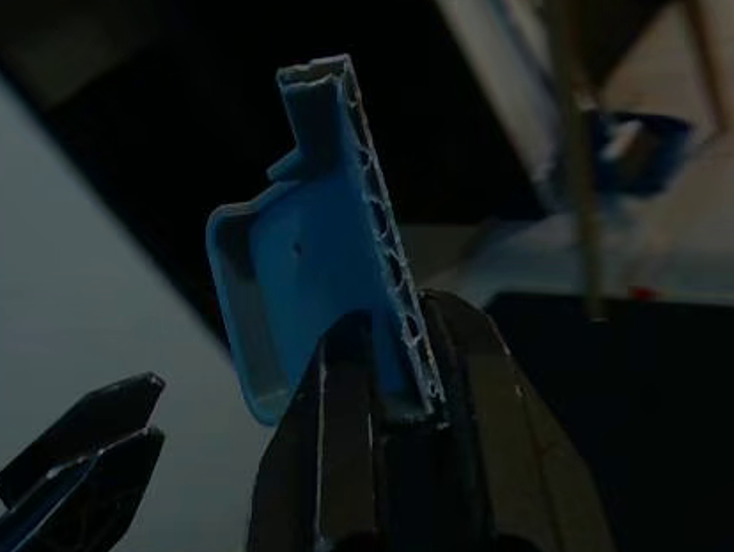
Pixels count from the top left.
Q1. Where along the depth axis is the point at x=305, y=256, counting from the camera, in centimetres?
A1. approximately 12.8 cm

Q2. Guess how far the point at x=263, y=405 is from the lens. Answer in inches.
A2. approximately 5.5 in

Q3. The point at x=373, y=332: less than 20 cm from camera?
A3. yes

